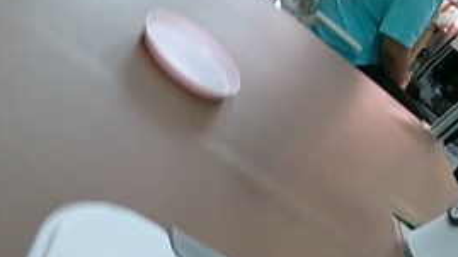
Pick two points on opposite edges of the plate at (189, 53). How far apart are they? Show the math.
Actual span ≈ 18.5 cm
Edge pixels: (148, 14), (230, 96)
Span in pixels = √((230 - 148)² + (96 - 14)²) = 116 px
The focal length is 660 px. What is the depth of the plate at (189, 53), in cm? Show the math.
Distance from the camera = focal length × actual span / span in pixels = 660 × 18.5 / 116 = 105.3 cm
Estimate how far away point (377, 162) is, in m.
1.35
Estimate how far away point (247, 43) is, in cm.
132.6
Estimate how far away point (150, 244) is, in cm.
47.1
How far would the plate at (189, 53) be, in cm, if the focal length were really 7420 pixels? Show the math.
Distance from the camera = focal length × actual span / span in pixels = 7420 × 18.5 / 116 = 1183.4 cm
